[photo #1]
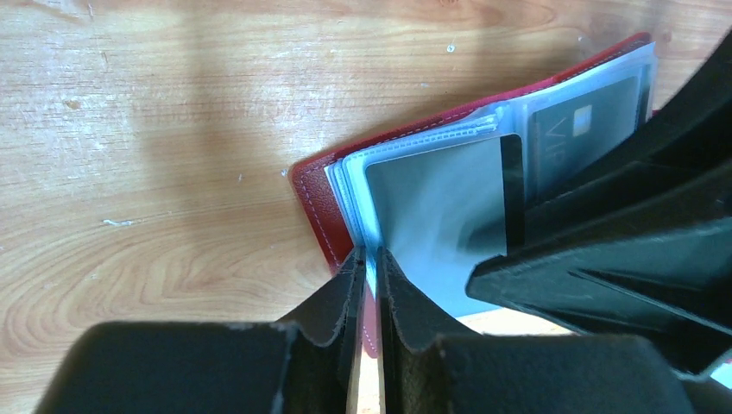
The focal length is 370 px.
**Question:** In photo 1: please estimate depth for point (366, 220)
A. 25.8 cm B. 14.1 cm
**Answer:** B

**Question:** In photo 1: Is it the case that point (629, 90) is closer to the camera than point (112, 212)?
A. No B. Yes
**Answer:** A

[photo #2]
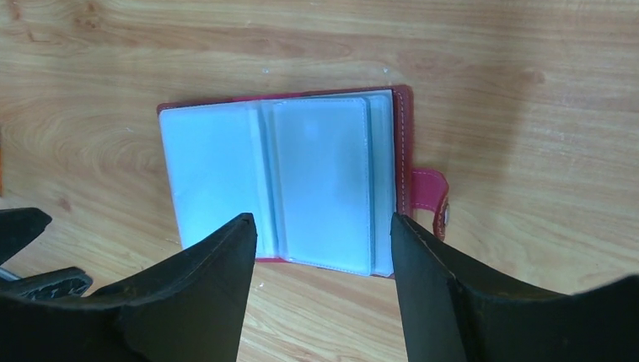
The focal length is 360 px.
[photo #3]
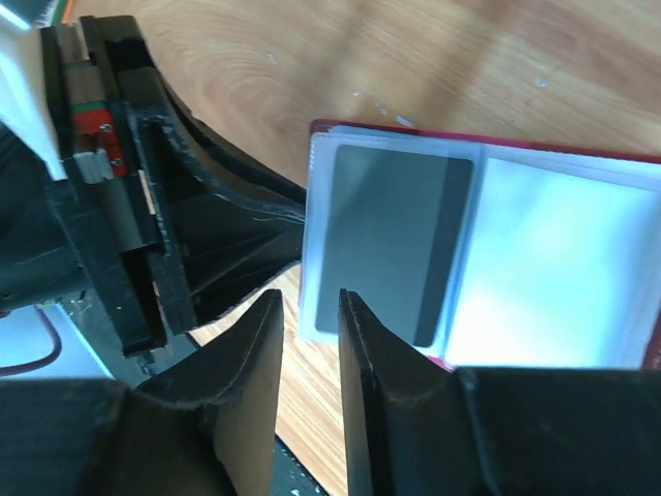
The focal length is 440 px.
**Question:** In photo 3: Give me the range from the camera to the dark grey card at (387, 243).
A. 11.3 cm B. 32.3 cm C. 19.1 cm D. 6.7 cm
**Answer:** C

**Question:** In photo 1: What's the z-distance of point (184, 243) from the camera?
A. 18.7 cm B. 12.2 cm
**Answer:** B

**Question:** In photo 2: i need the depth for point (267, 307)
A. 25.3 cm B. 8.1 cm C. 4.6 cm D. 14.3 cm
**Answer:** A

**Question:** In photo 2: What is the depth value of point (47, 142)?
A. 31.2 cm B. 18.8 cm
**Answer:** A

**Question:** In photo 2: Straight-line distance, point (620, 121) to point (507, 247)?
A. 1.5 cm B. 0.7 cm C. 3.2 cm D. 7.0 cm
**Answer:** D

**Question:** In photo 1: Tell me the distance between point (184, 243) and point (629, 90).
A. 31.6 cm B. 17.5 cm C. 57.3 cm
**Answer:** B

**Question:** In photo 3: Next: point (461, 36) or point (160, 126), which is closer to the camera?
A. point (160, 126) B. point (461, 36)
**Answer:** A

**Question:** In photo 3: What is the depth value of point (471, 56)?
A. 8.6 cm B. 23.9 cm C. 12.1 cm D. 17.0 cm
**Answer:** D

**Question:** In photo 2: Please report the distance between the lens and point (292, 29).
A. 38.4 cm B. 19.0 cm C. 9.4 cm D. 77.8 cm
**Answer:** B

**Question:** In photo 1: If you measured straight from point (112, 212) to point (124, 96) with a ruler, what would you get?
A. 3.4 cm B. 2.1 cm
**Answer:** A

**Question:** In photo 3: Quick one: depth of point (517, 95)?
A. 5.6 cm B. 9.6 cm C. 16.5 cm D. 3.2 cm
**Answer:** C

